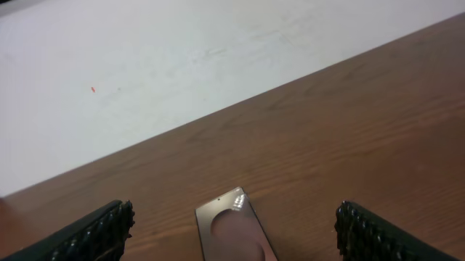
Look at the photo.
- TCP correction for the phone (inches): 0.1 to the right / 6.7 down
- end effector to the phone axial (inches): 4.8
